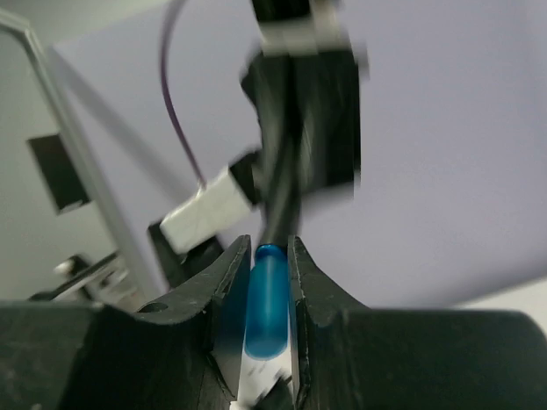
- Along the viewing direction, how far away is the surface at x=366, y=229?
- About 0.821 meters from the camera.
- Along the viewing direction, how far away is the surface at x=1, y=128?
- About 2.069 meters from the camera.
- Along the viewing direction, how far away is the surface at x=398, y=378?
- About 0.030 meters from the camera.
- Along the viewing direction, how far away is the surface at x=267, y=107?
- About 0.208 meters from the camera.
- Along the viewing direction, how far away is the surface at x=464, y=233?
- About 0.820 meters from the camera.
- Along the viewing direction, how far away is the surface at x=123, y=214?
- About 0.812 meters from the camera.
